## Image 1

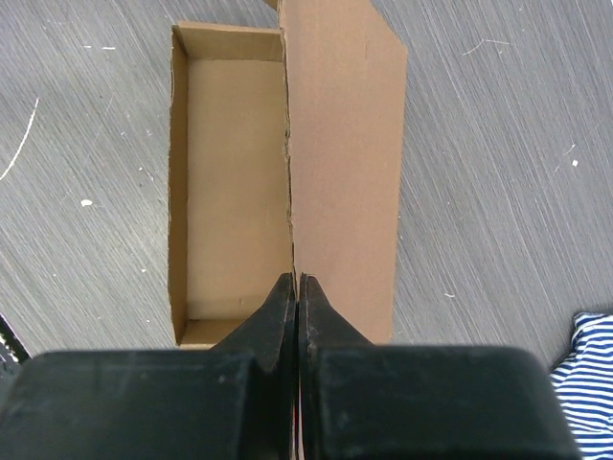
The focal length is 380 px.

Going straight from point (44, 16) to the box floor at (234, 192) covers 9 inches.
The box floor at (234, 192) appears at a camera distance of 14 inches.
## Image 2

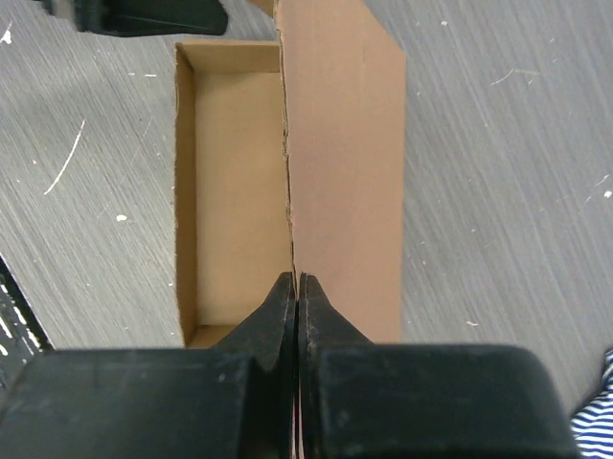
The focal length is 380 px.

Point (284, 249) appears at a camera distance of 15 inches.
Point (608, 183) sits 16 inches from the camera.
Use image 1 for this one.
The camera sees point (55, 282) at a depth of 13 inches.
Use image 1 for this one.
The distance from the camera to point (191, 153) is 14 inches.
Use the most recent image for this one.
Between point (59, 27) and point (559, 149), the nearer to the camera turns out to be point (59, 27).
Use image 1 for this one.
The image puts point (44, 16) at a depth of 12 inches.
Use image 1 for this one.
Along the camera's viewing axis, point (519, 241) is 17 inches out.
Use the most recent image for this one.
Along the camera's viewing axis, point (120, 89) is 14 inches out.
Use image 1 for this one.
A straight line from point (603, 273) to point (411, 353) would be 22 inches long.
